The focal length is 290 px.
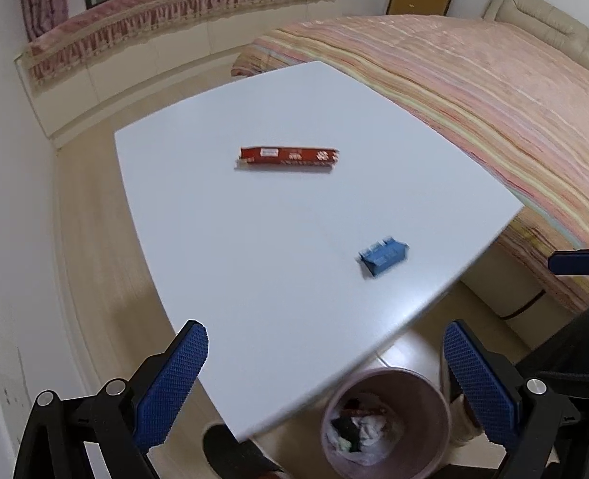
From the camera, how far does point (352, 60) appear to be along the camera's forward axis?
64.1 centimetres

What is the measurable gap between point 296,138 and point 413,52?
67.6 cm

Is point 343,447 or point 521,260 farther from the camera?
point 343,447

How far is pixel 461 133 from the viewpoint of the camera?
0.478 metres

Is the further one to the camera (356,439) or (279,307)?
(356,439)

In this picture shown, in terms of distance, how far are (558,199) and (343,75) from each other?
0.448m

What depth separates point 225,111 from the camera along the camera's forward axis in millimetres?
337

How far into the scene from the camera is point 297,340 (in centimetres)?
18.4

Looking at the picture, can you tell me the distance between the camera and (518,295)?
0.484 metres

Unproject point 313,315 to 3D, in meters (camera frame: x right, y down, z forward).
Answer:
(0.012, 0.051, 0.193)

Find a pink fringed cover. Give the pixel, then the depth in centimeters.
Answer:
(189, 12), 112.0 centimeters

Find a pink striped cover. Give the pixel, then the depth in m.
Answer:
(537, 112), 0.538 m

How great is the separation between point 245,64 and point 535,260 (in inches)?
37.60

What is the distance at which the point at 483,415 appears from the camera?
6.4 cm

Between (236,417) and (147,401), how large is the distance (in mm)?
111

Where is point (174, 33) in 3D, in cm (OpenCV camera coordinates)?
(-66.1, -107.1, 117.0)

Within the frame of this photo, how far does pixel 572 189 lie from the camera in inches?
14.99

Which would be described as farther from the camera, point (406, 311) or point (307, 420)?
point (307, 420)

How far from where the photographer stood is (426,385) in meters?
0.396
